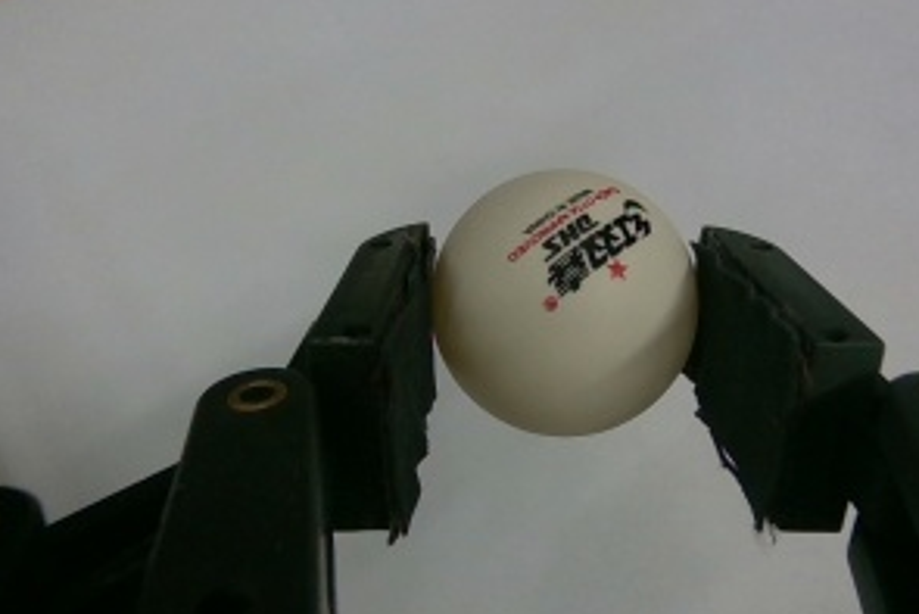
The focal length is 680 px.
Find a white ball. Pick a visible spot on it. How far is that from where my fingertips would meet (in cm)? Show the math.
Where the fingertips would meet: pixel (559, 303), depth ~ 11.4 cm
White ball: pixel (562, 278), depth ~ 8.0 cm
Ahead = object depth - fingertip depth = 8.0 - 11.4 = -3.4 cm
Right of the fingertips ~ -0.3 cm
Down from the fingertips ~ -0.5 cm
Distance = sqrt(ahead**2 + right**2 + down**2) = sqrt((-3.4)**2 + (-0.3)**2 + (-0.5)**2) = 3.4 cm
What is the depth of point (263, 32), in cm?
27.6
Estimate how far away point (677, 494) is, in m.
0.215
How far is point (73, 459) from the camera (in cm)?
20.9
